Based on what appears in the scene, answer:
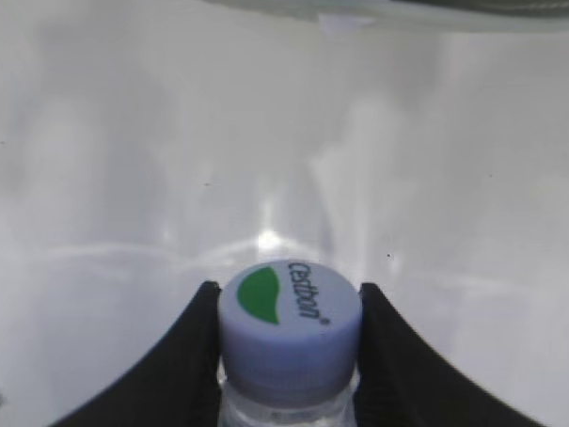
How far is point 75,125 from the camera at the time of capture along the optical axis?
7.41 inches

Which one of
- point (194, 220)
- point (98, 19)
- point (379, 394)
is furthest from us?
point (194, 220)

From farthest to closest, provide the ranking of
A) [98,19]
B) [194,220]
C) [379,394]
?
[194,220] > [98,19] > [379,394]

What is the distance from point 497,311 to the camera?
0.721 feet

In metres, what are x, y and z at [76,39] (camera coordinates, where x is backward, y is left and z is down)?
(-0.179, 0.080, -0.067)

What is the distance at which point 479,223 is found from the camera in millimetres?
207

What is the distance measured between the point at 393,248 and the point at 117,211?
0.12 meters

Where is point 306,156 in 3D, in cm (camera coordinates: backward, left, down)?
(-19.5, -0.9, -2.4)

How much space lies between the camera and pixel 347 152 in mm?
195

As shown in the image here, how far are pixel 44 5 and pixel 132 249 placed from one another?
10.2 centimetres

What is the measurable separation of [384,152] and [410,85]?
2.9 cm

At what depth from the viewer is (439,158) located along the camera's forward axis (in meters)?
0.20

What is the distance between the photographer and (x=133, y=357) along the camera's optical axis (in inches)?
8.63

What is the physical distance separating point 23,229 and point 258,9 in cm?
13.5

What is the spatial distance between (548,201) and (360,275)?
8.9 cm

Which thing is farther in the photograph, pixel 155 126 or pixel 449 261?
pixel 449 261

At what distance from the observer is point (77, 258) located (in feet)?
0.67

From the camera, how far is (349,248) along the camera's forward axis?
0.21 metres

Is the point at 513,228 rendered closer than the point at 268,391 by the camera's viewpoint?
No

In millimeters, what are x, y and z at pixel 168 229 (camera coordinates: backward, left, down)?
(-202, 50, 7)

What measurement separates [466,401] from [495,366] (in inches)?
7.17

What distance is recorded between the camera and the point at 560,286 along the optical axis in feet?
0.71

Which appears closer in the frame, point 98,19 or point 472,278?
point 98,19
